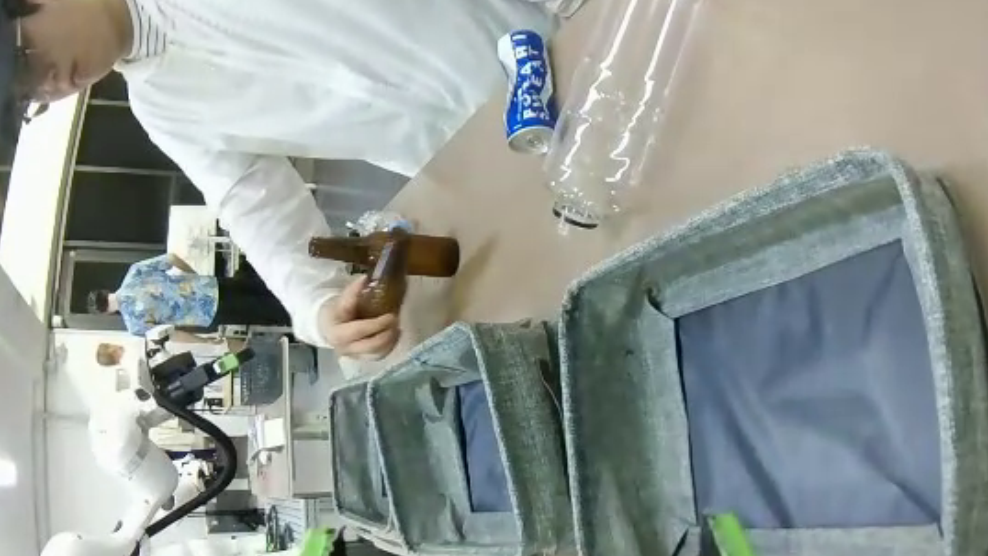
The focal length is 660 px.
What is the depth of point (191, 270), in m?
4.13
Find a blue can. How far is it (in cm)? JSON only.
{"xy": [527, 88], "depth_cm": 63.7}
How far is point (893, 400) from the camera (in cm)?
33.0
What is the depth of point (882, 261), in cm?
33.6
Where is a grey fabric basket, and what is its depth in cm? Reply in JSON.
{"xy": [606, 446], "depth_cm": 49.1}
